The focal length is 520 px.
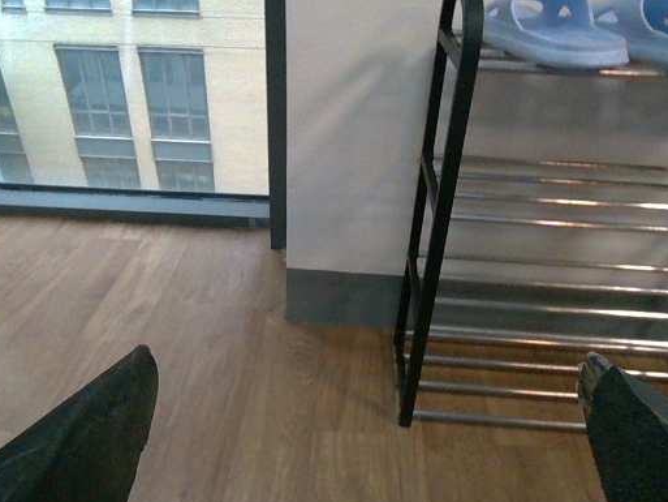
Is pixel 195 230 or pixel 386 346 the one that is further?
pixel 195 230

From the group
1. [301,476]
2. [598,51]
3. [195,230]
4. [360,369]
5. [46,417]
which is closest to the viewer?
[46,417]

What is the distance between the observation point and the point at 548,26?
472 millimetres

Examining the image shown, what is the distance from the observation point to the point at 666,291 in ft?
2.56

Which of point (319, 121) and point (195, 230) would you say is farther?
point (195, 230)

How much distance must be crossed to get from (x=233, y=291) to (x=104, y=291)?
0.26 m

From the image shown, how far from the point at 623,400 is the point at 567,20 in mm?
488

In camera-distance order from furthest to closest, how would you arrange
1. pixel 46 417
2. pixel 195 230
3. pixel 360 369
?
pixel 195 230
pixel 360 369
pixel 46 417

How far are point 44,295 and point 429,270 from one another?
780 millimetres

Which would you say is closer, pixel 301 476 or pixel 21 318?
pixel 301 476

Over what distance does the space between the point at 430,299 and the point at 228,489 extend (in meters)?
0.34

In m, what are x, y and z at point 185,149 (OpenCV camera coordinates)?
(-0.360, -0.246, 1.250)

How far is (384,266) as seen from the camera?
80.1 centimetres

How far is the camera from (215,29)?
1.11 meters

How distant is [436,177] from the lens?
56.0cm

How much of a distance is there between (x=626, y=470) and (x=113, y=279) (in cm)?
106.9

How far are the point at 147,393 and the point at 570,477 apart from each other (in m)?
0.71

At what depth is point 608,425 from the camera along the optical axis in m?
0.09

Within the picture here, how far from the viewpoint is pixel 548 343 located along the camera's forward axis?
0.82 m

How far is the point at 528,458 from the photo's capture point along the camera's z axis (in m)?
0.68

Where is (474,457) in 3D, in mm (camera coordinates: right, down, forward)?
(184, 269, 679)

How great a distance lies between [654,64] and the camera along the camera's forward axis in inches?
18.37

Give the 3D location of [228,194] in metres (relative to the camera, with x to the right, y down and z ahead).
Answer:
(-0.266, -0.141, 1.304)
